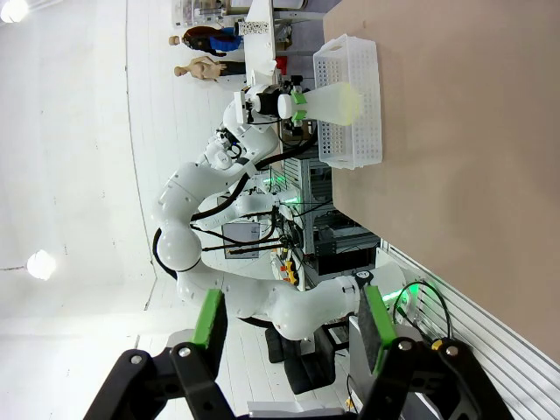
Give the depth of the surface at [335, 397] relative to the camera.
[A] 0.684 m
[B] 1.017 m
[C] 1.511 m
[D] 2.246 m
D
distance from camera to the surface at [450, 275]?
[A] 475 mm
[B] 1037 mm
A
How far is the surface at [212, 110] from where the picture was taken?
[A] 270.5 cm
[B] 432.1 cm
B
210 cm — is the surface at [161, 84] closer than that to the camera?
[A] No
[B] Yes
A
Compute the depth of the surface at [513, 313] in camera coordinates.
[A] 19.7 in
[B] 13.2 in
B
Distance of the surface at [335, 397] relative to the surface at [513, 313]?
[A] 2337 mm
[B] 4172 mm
A
